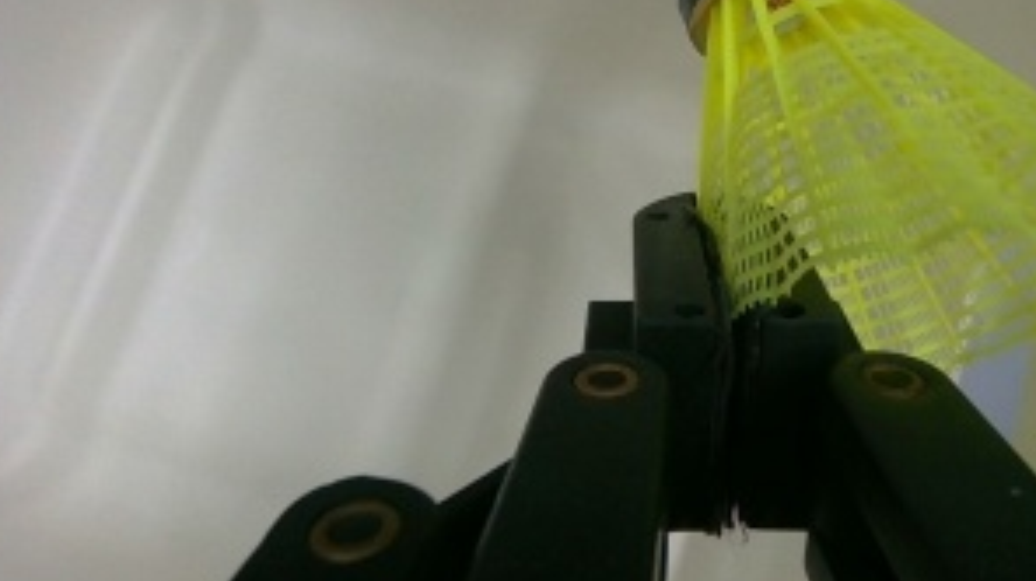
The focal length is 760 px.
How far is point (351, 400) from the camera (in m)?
0.224
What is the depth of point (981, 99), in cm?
9.0
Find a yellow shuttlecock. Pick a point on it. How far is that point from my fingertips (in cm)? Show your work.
Where the fingertips would meet: pixel (698, 285), depth ~ 11.4 cm
Yellow shuttlecock: pixel (904, 176), depth ~ 8.7 cm
Ahead = object depth - fingertip depth = 8.7 - 11.4 = -2.7 cm
Right of the fingertips ~ 2.1 cm
Down from the fingertips ~ -1.4 cm
Distance = sqrt(ahead**2 + right**2 + down**2) = sqrt((-2.7)**2 + 2.1**2 + (-1.4)**2) = 3.7 cm
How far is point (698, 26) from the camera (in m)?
0.105
